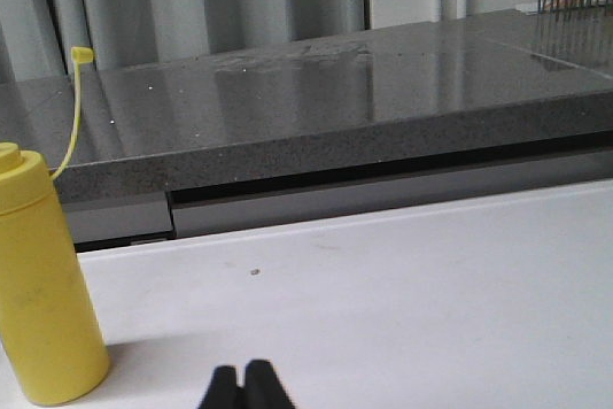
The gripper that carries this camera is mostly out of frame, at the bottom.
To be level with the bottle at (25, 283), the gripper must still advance 8.2 inches.
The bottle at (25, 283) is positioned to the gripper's left.
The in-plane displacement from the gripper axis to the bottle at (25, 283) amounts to 5.2 inches left and 2.5 inches down.
